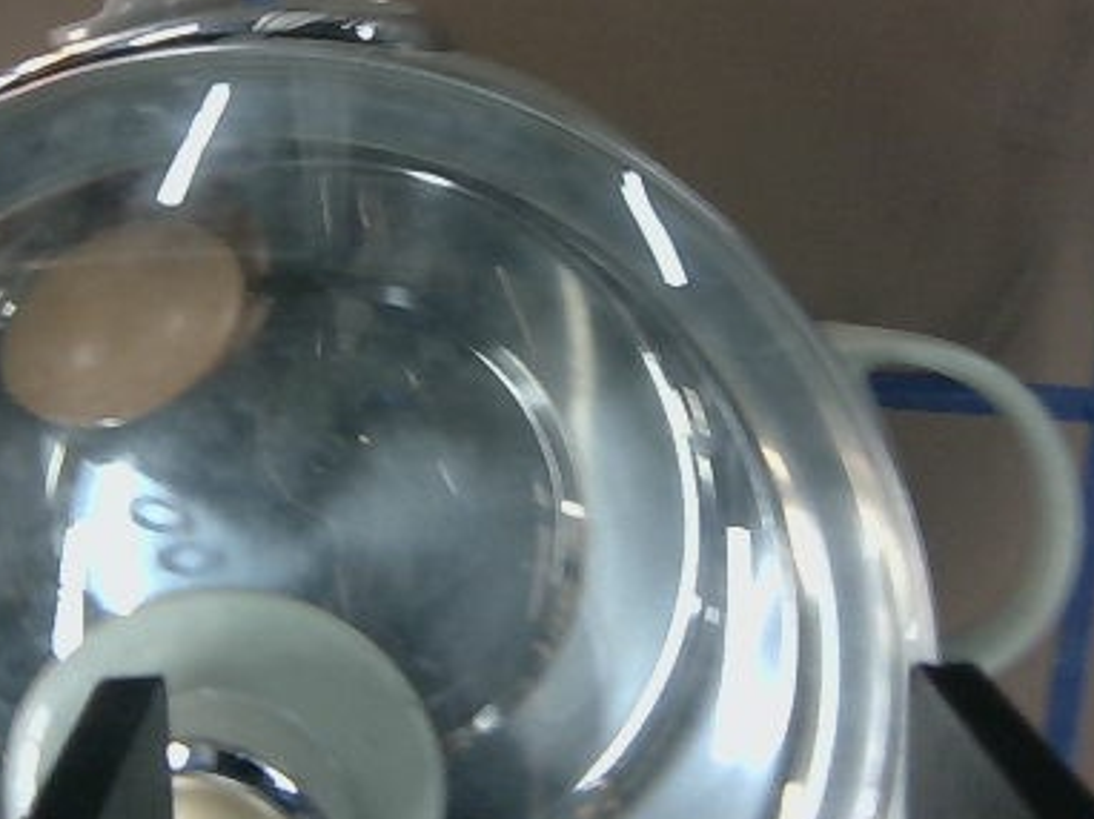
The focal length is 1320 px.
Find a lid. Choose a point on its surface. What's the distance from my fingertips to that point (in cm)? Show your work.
Where the fingertips would meet: pixel (530, 712), depth ~ 16.0 cm
Lid: pixel (241, 367), depth ~ 30.3 cm
Forward = object depth - fingertip depth = 30.3 - 16.0 = 14.3 cm
Right of the fingertips ~ -5.6 cm
Down from the fingertips ~ -2.5 cm
Distance = sqrt(forward**2 + right**2 + down**2) = sqrt(14.3**2 + (-5.6)**2 + (-2.5)**2) = 15.6 cm
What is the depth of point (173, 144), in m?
0.248
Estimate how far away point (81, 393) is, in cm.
28.4
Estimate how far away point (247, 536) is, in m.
0.319
